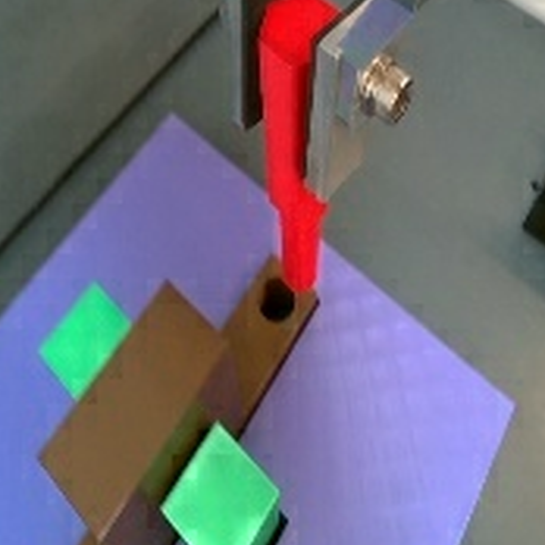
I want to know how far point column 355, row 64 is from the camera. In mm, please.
104

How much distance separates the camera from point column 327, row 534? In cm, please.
22.2

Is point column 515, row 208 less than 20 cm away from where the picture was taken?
No

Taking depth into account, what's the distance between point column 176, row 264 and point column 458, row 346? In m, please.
0.176

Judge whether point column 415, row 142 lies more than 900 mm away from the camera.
No

